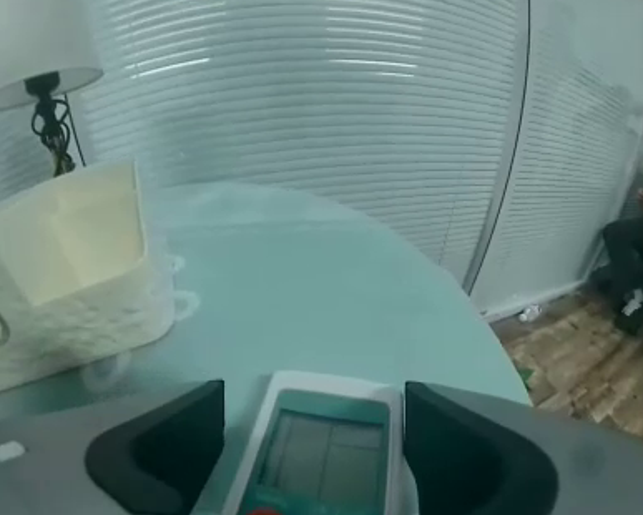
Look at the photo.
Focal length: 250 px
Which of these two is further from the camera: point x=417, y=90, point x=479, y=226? Farther: point x=479, y=226
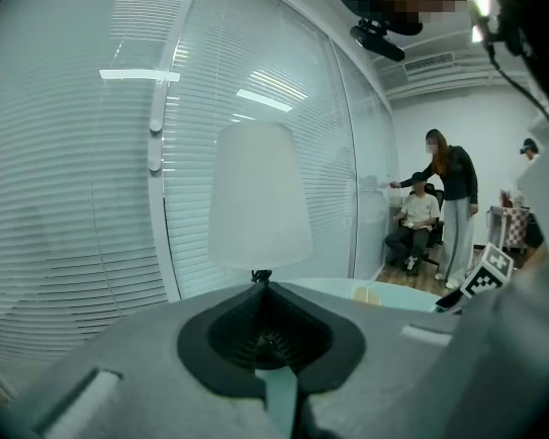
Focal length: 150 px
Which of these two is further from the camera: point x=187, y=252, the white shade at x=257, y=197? Farther: point x=187, y=252
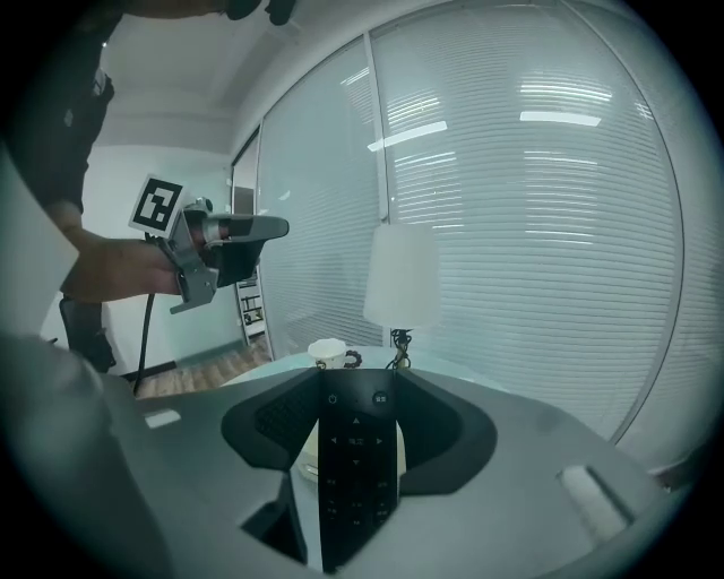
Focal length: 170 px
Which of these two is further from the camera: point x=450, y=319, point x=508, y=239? Farther: point x=450, y=319
